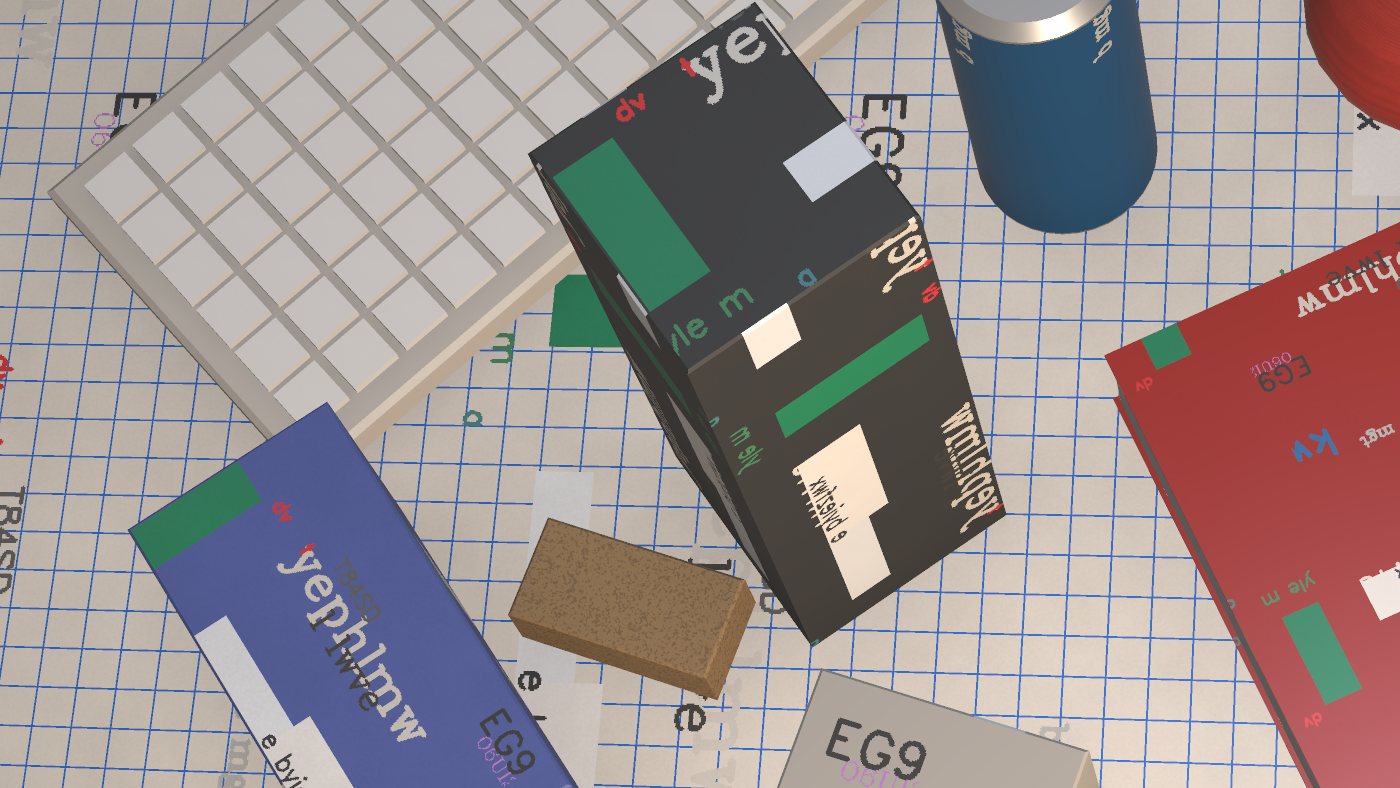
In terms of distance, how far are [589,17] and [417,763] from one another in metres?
0.264

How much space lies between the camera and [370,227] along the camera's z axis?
4.005 ft

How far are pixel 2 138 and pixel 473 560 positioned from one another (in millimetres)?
212

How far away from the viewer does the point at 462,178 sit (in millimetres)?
1218

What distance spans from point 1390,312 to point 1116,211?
0.305 feet

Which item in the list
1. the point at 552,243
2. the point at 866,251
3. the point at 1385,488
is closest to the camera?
the point at 866,251

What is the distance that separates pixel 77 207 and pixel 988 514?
0.970 feet

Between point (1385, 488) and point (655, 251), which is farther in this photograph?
point (1385, 488)

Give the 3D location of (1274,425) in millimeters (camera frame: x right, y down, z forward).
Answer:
(158, 9, 1130)

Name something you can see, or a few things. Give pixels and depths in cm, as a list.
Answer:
- box (632,608): 115.4 cm

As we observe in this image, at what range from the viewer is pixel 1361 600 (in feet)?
3.633

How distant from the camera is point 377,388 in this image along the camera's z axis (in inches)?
47.29

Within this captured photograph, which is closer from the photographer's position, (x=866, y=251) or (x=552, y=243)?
(x=866, y=251)

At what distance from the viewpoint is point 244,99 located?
48.84 inches

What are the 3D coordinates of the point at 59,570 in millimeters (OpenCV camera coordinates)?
(-189, 52, 1212)

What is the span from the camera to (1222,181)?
3.923ft

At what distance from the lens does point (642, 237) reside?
3.231ft

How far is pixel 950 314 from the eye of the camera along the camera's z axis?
1.195m
